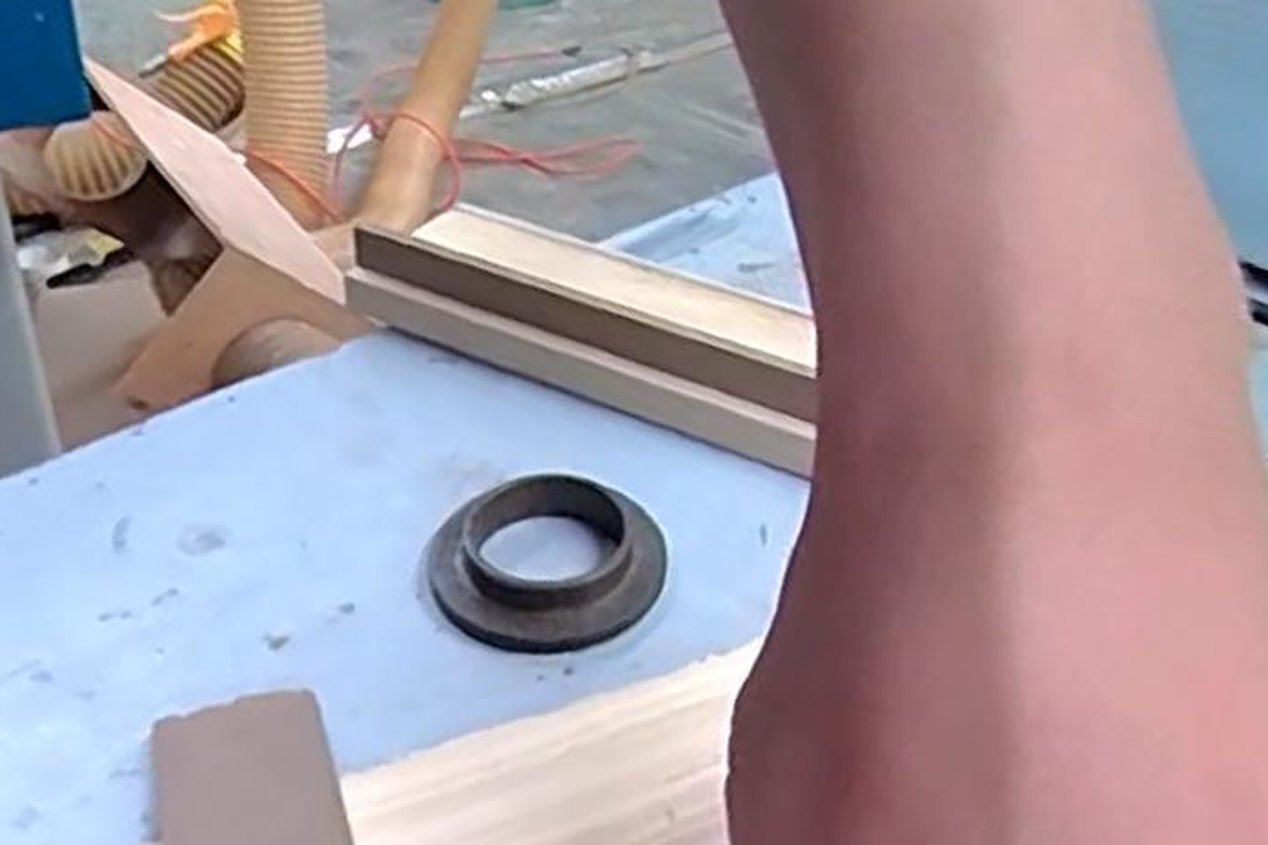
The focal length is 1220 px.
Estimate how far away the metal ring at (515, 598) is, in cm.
28.7
